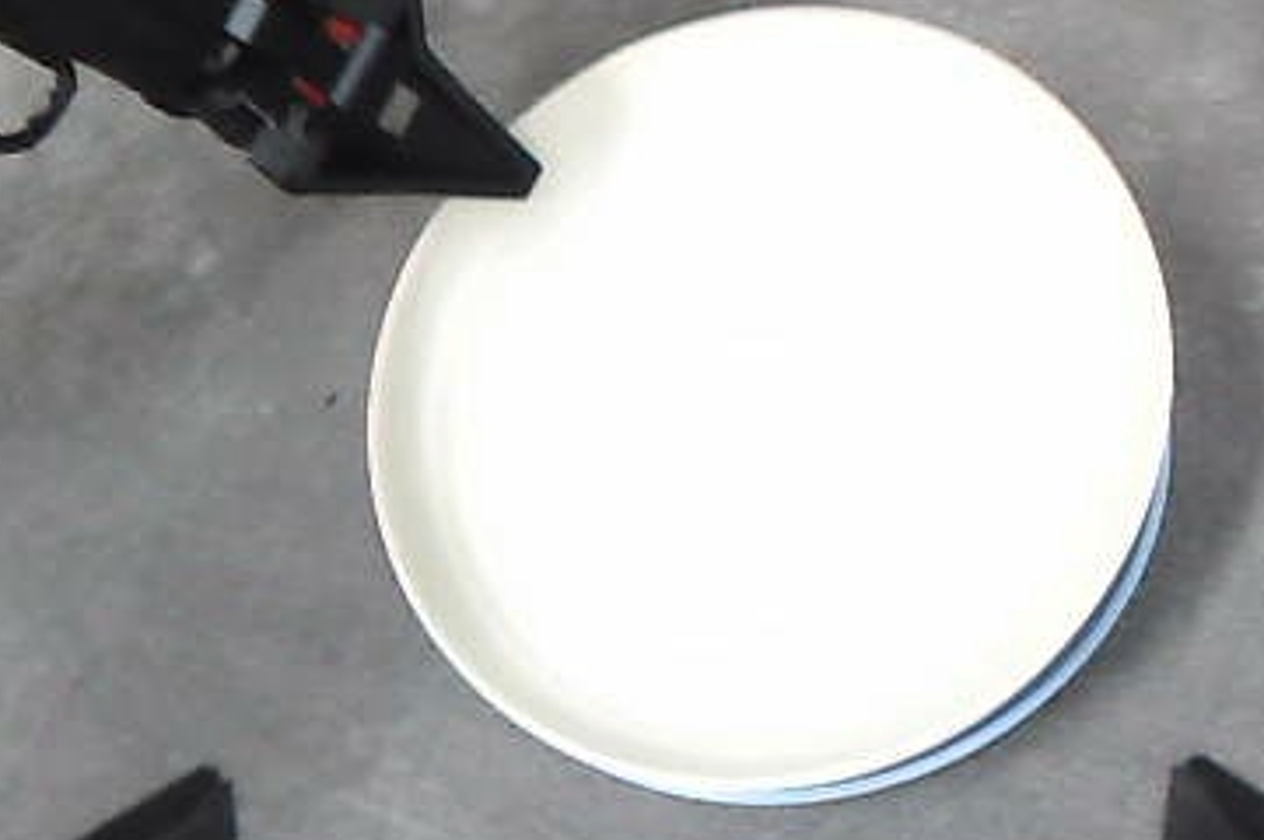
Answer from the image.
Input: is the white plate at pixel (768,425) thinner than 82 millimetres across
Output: no
